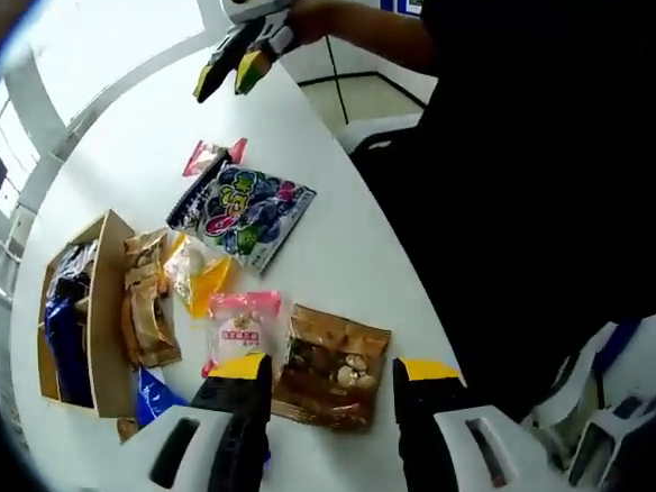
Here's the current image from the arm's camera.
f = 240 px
- measured depth of the spot at pixel x=138, y=158: 28.8 cm.
- more distant: the spot at pixel x=169, y=199 or the spot at pixel x=164, y=358: The spot at pixel x=169, y=199.
- distance the spot at pixel x=206, y=114 to the spot at pixel x=138, y=158: 14.3 cm.
